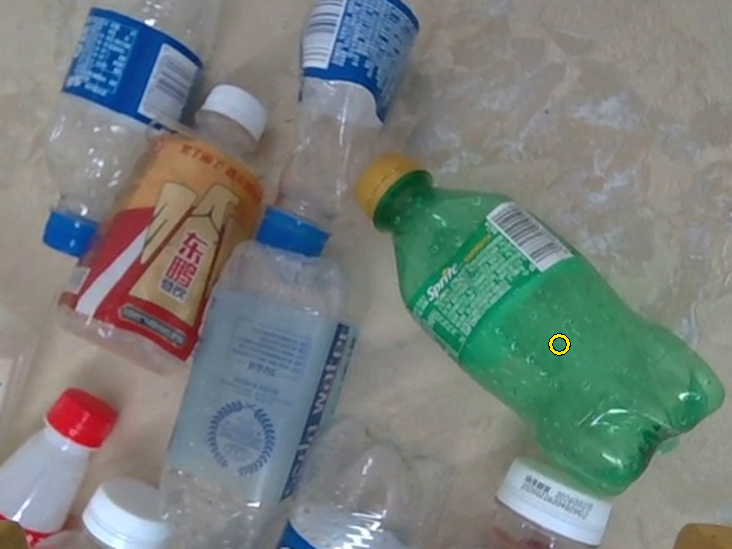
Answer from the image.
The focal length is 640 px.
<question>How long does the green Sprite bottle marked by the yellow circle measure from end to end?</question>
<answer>15.6 centimetres</answer>
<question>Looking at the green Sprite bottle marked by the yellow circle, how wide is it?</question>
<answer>5.9 centimetres</answer>
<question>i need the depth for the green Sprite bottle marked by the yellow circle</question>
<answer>21.5 centimetres</answer>
